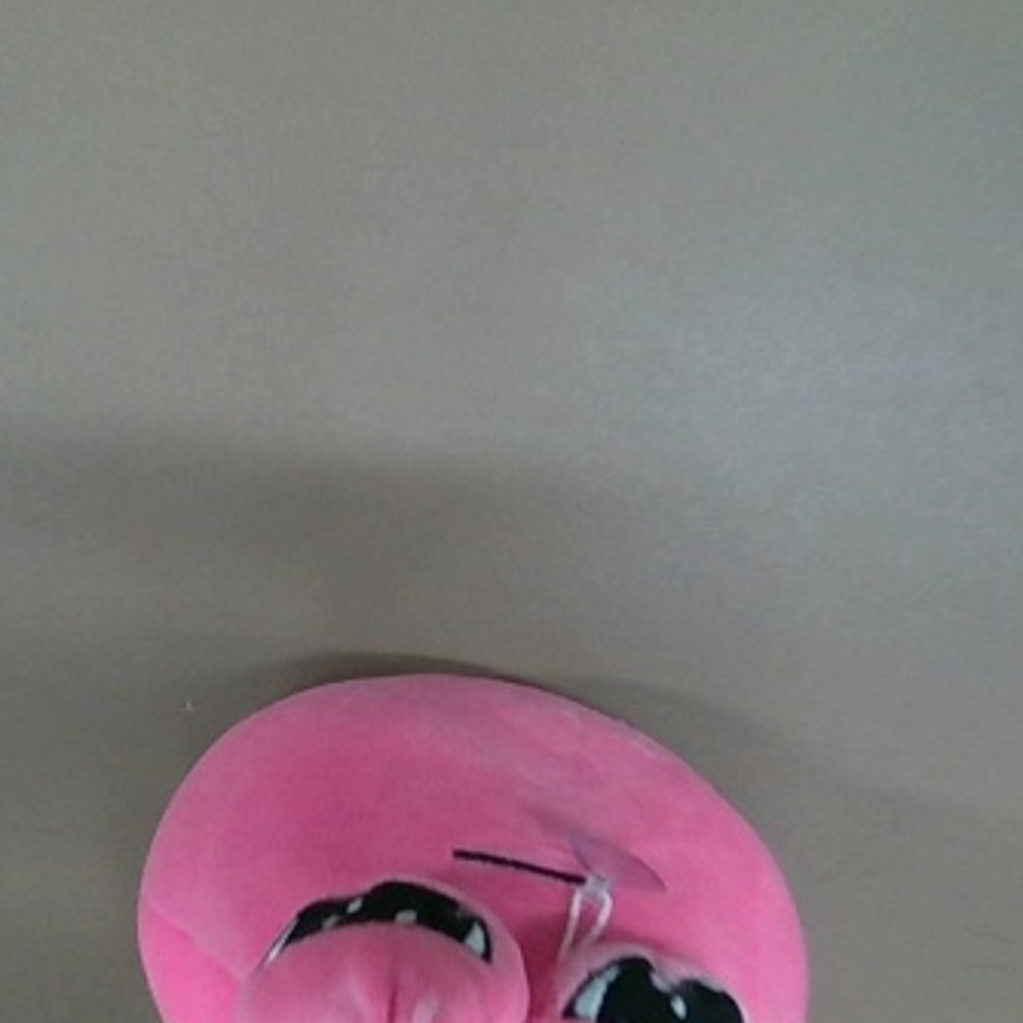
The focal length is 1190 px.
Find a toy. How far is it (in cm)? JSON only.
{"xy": [473, 947], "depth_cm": 24.5}
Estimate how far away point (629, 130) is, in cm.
36.2
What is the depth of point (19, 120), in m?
0.375
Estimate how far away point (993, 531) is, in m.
0.373
